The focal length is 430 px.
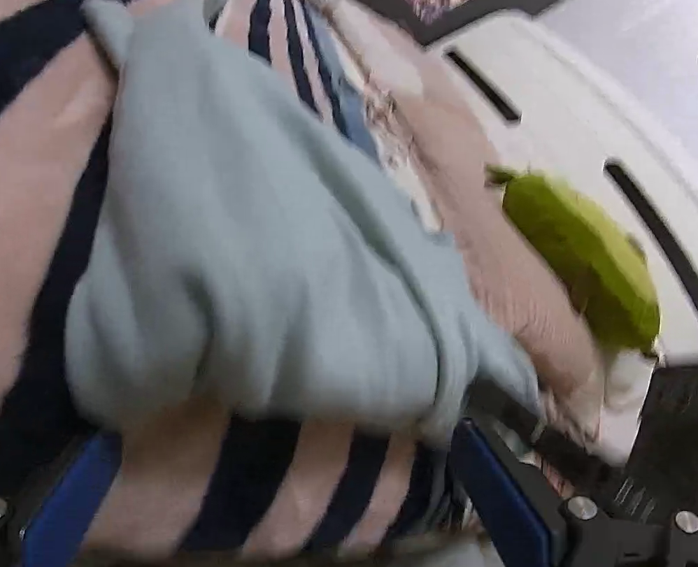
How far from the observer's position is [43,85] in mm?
118

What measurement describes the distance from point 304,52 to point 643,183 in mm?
825

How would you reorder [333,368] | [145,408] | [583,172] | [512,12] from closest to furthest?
[145,408] < [333,368] < [583,172] < [512,12]

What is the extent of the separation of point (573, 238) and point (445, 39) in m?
1.247

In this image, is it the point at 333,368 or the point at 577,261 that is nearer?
the point at 333,368

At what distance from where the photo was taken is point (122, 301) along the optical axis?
9.2 centimetres

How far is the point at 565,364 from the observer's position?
1.807 ft

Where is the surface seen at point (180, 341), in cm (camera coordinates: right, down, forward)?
(-3.8, 1.3, 9.1)

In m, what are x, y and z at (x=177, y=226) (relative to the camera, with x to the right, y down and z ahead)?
(-0.042, -0.015, 0.100)

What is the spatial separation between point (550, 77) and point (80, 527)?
4.738 feet

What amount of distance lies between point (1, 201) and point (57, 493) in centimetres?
8.1

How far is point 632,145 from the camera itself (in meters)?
0.888

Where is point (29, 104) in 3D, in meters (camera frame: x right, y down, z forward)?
(-0.108, -0.065, 0.108)

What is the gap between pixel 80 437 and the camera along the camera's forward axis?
3.37 inches

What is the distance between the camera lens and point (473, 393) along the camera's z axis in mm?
191

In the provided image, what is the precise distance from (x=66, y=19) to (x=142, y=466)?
20.7 cm

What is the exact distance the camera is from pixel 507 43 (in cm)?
129.5

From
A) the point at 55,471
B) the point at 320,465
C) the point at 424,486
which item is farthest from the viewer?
the point at 424,486

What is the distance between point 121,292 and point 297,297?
1.76 inches

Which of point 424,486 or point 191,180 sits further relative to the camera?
point 424,486

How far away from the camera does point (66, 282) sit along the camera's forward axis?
0.323ft

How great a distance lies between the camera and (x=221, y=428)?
126mm
